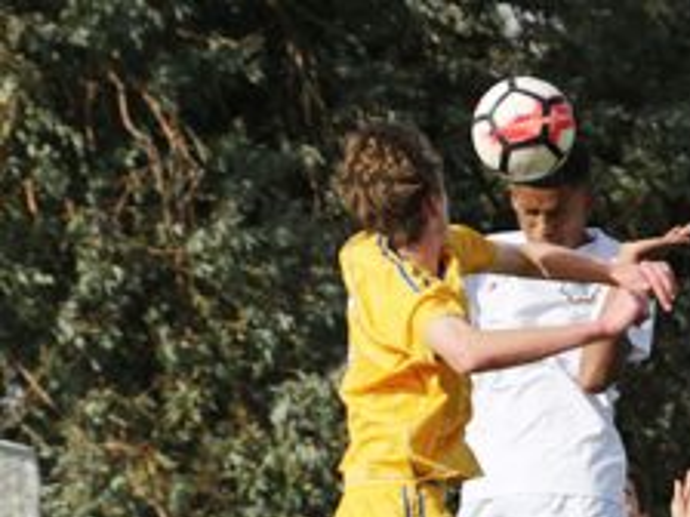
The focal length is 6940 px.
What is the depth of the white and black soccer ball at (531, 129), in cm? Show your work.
Edges: (524, 75), (524, 183)
Actual span ≈ 28.3 cm
Span in pixels = 183 − 75 = 108 px
Distance = focal length × actual span ÷ span in pixels = 6940 × 28.3 ÷ 108 = 1818.5 cm
